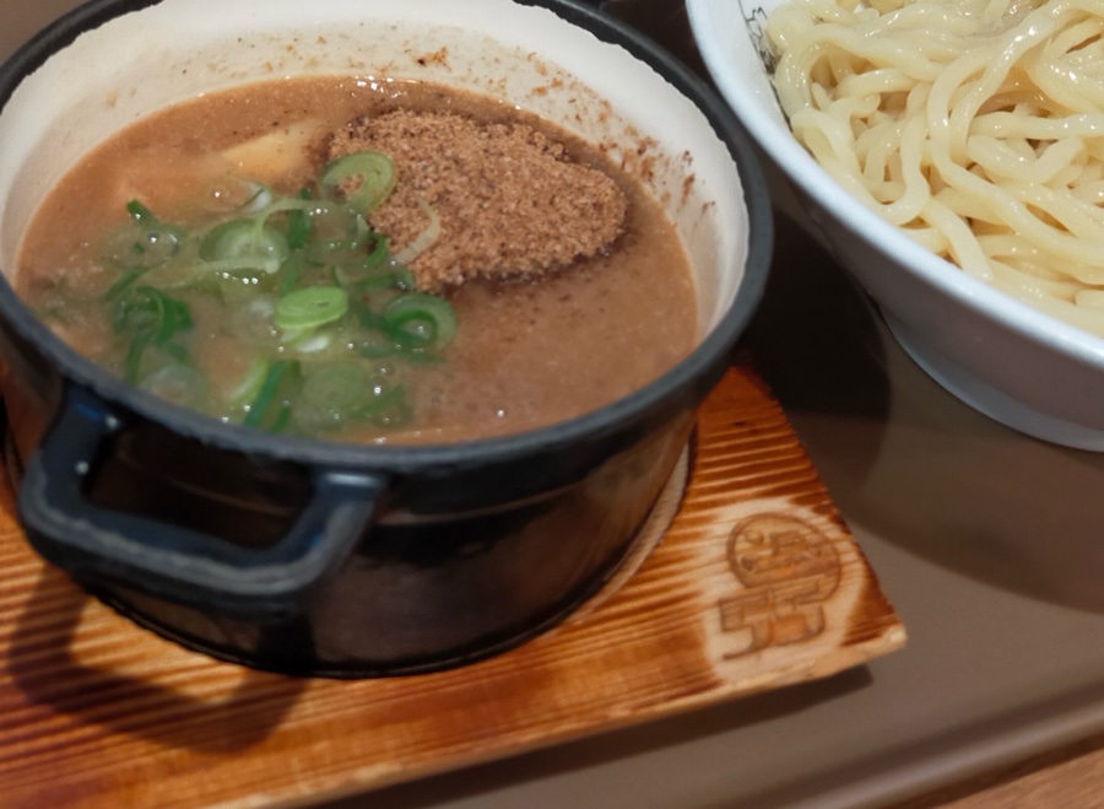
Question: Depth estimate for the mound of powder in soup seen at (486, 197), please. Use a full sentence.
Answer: Relative to the camera, the mound of powder in soup seen at (486, 197) sits at a depth of 32.8 cm.

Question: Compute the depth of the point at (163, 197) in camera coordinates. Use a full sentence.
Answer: The point at (163, 197) has a depth from the camera of 31.9 cm.

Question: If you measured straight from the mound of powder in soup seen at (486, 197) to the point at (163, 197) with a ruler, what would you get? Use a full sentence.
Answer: From the mound of powder in soup seen at (486, 197) to the point at (163, 197) it is 6.6 cm.

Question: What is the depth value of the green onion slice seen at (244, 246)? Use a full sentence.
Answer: The range from the camera to the green onion slice seen at (244, 246) is 30.1 cm.

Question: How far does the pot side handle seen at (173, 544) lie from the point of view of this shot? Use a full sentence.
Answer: The depth of the pot side handle seen at (173, 544) is 22.7 cm.

